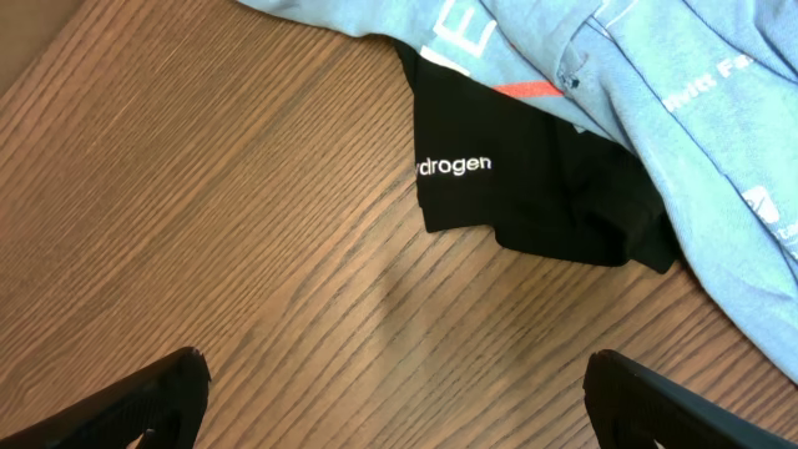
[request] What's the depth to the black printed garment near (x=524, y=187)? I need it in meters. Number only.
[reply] 0.215
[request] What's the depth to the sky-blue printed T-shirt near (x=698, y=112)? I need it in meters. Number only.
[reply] 0.187
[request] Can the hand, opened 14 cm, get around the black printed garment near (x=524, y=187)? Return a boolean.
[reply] true
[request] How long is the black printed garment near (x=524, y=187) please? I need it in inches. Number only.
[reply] 5.9
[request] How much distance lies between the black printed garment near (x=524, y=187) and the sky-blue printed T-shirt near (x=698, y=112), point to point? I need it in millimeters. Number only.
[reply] 85
